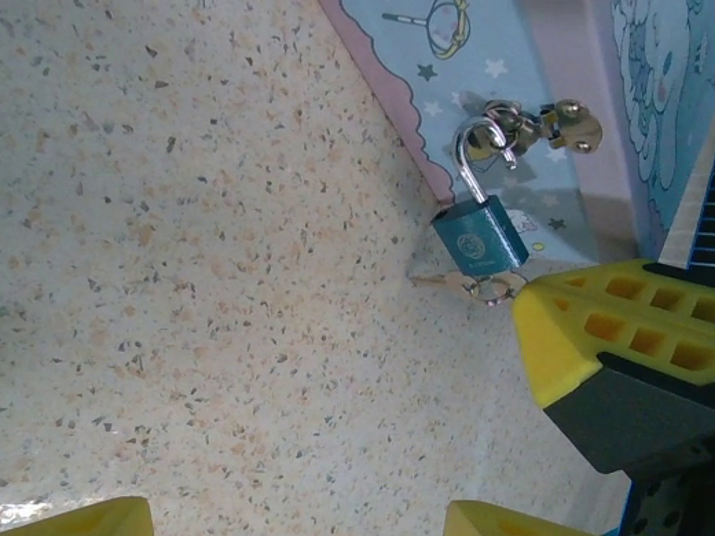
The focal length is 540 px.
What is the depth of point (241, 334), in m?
0.167
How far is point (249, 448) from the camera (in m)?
0.178
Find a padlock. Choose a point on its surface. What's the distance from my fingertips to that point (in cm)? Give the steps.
Where the fingertips would meet: pixel (297, 525), depth: about 9.3 cm
Padlock: pixel (480, 239), depth: about 17.5 cm
Forward = object depth - fingertip depth = 17.5 - 9.3 = 8.2 cm
Right of the fingertips: about 6.1 cm
Down from the fingertips: about -6.4 cm
Distance = sqrt(forward^2 + right^2 + down^2) = sqrt(8.2^2 + 6.1^2 + (-6.4)^2) = 12.1 cm
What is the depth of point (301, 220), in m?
0.175
